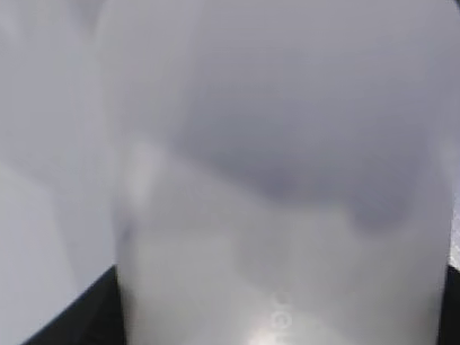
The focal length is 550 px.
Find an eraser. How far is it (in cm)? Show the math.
Location: (283, 180)
Opposite edges: (117, 214), (451, 214)
Apparent span = 451 − 117 = 334 px
Actual span ≈ 5.9 cm
Distance from the camera = focal length × actual span ÷ apparent span = 550 × 5.9 ÷ 334 = 9.7 cm
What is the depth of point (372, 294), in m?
0.102
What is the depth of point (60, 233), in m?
0.154
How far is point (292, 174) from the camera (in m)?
0.095
